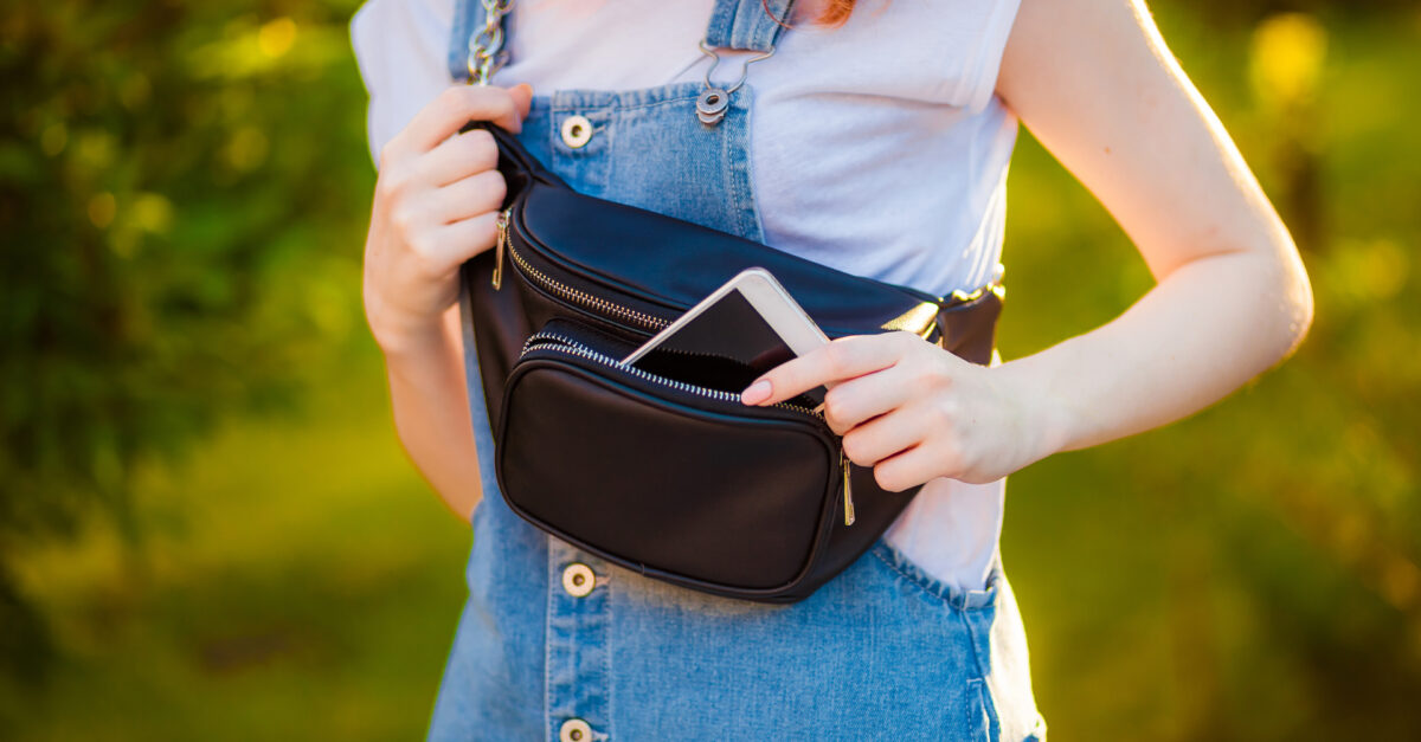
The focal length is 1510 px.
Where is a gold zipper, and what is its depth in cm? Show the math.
Pixel: (568, 289)
Edge pixels: (499, 253), (660, 329)
Apparent size = √((660 - 499)² + (329 - 253)²) = 178 px
Actual size ≈ 9.5 cm
Distance = focal length × actual size / apparent size = 1510 × 9.5 / 178 = 80.6 cm
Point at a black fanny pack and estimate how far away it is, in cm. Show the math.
Pixel: (675, 410)
Edge pixels: (470, 260), (883, 529)
Apparent size = √((883 - 470)² + (529 - 260)²) = 493 px
Actual size ≈ 26.3 cm
Distance = focal length × actual size / apparent size = 1510 × 26.3 / 493 = 80.6 cm
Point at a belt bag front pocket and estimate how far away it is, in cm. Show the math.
Pixel: (667, 469)
Edge pixels: (505, 401), (829, 537)
Apparent size = √((829 - 505)² + (537 - 401)²) = 351 px
Actual size ≈ 18.6 cm
Distance = focal length × actual size / apparent size = 1510 × 18.6 / 351 = 80.0 cm
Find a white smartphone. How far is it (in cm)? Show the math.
Pixel: (741, 326)
Edge pixels: (623, 359), (816, 324)
Apparent size = √((816 - 623)² + (359 - 324)²) = 196 px
Actual size ≈ 10.2 cm
Distance = focal length × actual size / apparent size = 1510 × 10.2 / 196 = 78.6 cm
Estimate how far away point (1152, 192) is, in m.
0.84
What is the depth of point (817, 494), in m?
0.78
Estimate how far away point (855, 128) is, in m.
0.83
